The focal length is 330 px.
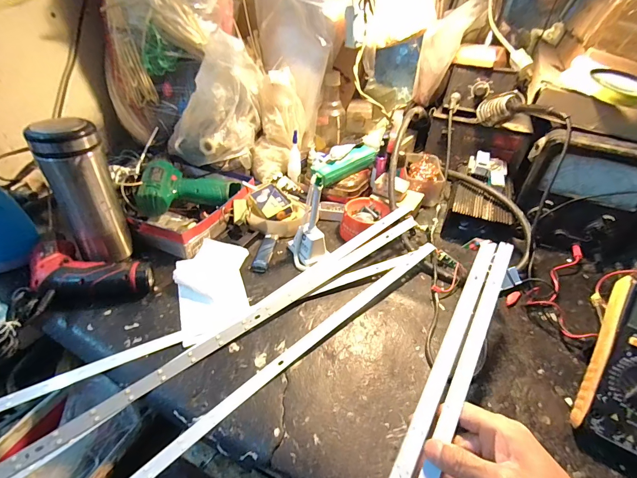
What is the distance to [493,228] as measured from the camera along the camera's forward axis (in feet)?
1.921

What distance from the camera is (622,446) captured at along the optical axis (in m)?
0.309

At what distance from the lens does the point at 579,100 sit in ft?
1.603

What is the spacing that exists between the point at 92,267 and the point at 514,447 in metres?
0.504

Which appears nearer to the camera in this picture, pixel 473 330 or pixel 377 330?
pixel 473 330

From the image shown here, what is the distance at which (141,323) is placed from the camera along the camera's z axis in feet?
1.357

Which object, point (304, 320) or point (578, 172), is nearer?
point (304, 320)

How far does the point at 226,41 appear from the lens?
503mm

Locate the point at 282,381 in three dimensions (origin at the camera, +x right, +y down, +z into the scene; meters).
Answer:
(-0.040, 0.157, 0.360)

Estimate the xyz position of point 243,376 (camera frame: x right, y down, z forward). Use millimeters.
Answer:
(-83, 152, 363)

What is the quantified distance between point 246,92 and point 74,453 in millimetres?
556

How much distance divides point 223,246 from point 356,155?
29.7cm

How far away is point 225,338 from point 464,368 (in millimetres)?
263

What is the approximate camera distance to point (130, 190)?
1.708 feet

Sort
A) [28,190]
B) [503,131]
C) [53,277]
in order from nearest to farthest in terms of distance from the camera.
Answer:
[53,277] → [28,190] → [503,131]

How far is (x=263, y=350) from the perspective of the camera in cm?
38.8

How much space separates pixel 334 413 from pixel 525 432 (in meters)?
0.170

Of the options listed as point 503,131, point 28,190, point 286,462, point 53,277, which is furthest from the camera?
point 503,131

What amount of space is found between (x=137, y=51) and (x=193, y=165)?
21.7 centimetres

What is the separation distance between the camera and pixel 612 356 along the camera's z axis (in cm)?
32.9

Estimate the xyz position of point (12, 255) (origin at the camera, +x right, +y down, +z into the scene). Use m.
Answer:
(-0.422, 0.023, 0.451)

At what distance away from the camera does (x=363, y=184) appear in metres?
0.613

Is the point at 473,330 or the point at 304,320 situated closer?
the point at 473,330
